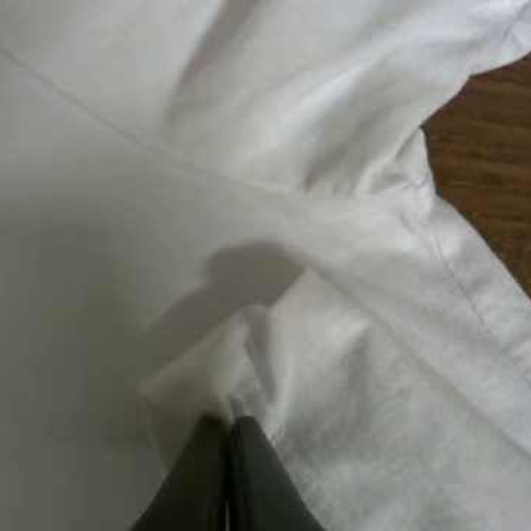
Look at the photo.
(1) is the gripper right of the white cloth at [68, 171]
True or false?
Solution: True.
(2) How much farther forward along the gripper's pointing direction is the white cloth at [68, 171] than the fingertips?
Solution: 3.4 cm.
